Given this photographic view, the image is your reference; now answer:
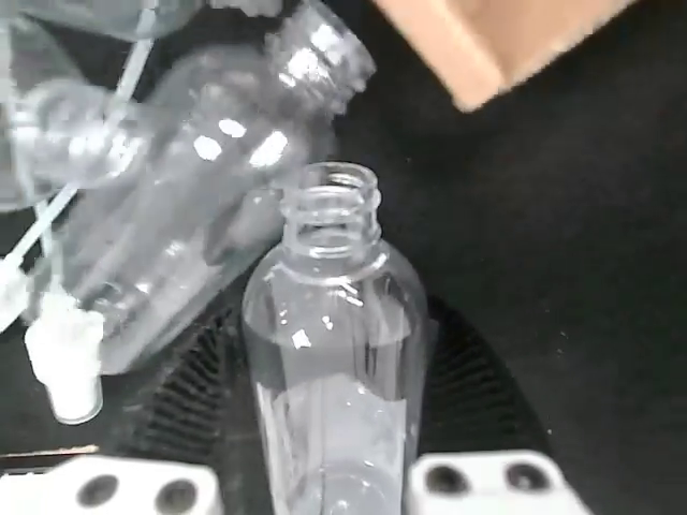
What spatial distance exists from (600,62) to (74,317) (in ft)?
0.559

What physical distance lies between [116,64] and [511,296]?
0.131 m

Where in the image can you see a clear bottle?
(327, 269)

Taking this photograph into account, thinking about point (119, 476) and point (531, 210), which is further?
point (531, 210)

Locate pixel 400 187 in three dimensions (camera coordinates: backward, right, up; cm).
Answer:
(-13.7, 1.8, 1.8)

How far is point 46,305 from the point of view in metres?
0.163

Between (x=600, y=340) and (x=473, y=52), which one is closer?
(x=473, y=52)

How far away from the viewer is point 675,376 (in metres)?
0.163

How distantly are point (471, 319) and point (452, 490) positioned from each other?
0.085 metres

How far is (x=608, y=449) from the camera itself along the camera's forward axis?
0.596 ft

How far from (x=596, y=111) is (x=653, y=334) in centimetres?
7.8

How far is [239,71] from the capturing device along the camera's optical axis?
0.120m

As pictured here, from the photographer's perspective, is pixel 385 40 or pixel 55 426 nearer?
pixel 385 40

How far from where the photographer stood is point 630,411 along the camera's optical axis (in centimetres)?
17.2

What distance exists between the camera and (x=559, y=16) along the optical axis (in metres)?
0.077

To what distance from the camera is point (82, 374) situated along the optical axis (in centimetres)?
17.1

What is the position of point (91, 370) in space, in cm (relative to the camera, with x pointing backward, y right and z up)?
(-17.2, -8.7, -4.2)

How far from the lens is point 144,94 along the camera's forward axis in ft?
0.433
